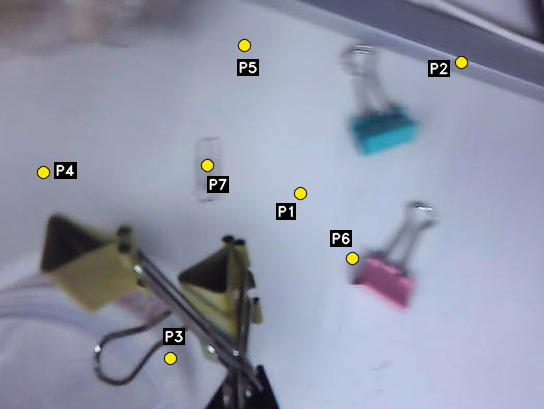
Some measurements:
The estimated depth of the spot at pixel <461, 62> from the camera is 21.8 cm.
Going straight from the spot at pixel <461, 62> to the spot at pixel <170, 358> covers 19.1 cm.
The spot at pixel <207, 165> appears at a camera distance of 21.0 cm.
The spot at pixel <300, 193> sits 21.5 cm from the camera.
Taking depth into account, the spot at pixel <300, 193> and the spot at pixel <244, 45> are 7.1 cm apart.
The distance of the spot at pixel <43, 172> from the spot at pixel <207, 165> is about 6.8 cm.
